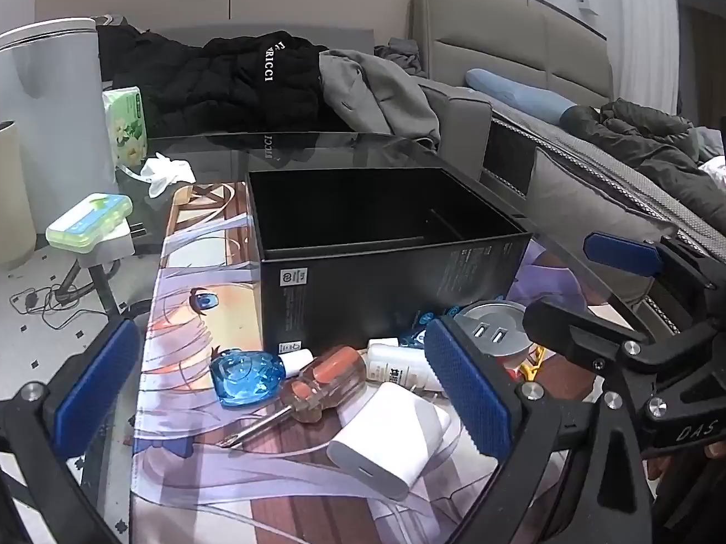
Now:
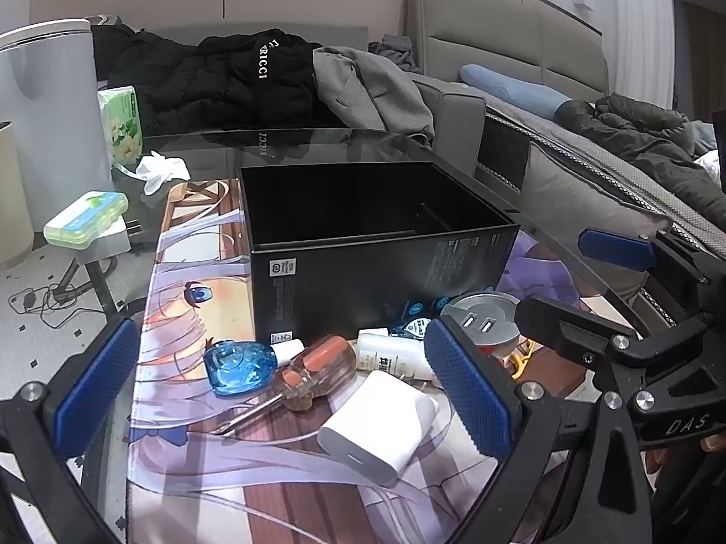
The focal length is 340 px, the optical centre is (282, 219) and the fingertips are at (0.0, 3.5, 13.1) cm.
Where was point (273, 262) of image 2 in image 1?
[283, 271]
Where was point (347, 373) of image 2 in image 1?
[357, 384]
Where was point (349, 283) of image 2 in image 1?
[360, 292]
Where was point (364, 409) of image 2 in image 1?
[374, 420]
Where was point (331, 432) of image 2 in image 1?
[341, 444]
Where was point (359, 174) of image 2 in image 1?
[369, 179]
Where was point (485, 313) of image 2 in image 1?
[497, 323]
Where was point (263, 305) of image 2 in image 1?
[272, 314]
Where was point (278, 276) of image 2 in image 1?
[289, 286]
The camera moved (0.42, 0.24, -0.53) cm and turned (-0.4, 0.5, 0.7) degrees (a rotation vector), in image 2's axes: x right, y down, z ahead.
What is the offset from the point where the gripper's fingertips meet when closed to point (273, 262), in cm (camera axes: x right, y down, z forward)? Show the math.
In image 1: (283, 271)
Lens distortion: small
Corrected for the turn = (283, 271) rotated by (0.4, -0.5, -0.7) degrees = (281, 269)
Disparity in x = 281 − 273 = 8 px, too small to triangulate
Depth by eye ≈ 16.6 cm
Right of the camera = (x − centre x) × depth ÷ focal length = (273 − 282) × 16.6 ÷ 340 = -0.4 cm
Down from the camera = (y − centre y) × depth ÷ focal length = (262 − 219) × 16.6 ÷ 340 = 2.1 cm
From the fingertips = (right, down, depth) − fingertips = (-0.4, 2.1, 16.6) − (0.0, 3.5, 13.1) = (-0.4, -1.4, 3.5) cm
Between the fingers? no
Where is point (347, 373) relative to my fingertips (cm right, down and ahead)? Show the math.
In image 1: (357, 384)
Lens distortion: too large to triangulate
Depth by eye ≈ 16.4 cm
Right of the camera ≈ 3.4 cm
Down from the camera ≈ 8.1 cm
From the fingertips = (right, down, depth) − fingertips = (3.4, 8.1, 16.4) − (0.0, 3.5, 13.1) = (3.4, 4.6, 3.3) cm
Between the fingers? no
